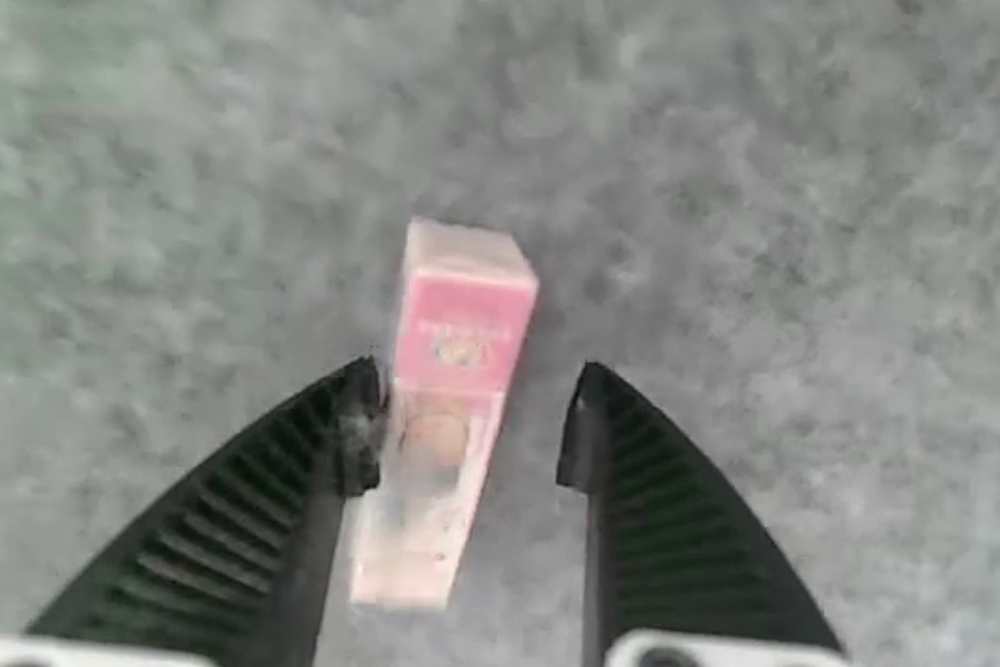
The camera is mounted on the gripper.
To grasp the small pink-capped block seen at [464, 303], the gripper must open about 1.5 centimeters.
